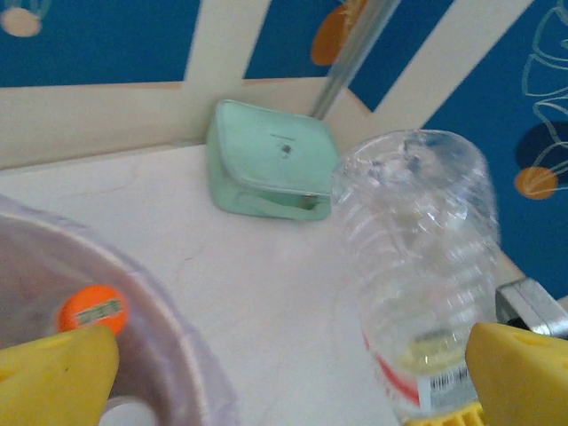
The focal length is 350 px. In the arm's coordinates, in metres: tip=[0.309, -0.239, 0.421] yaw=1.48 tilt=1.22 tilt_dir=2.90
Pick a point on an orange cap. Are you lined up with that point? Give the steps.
Orange cap: pixel (89, 311)
Spot straight below the gripper: (202, 424)
Offset right in the image ≈ -0.066 m
Offset up in the image ≈ 0.043 m
Image right, in the arm's axes = (cos(yaw), sin(yaw)) = (cos(1.48), sin(1.48)) = (0.091, 0.996)
Image up, in the arm's axes = (-sin(yaw), cos(yaw)) = (-0.996, 0.091)
Move = offset right · image right + offset up · image up = -0.066 · (0.091, 0.996) + 0.043 · (-0.996, 0.091) = (-0.049, -0.062) m
Target = tip + move = (0.309, -0.239) + (-0.049, -0.062) = (0.260, -0.301) m
Length of the move = √((-0.049)² + (-0.062)²) = 0.079 m
Lined up (within 0.02 m)? 0.079 ≥ 0.02, so no
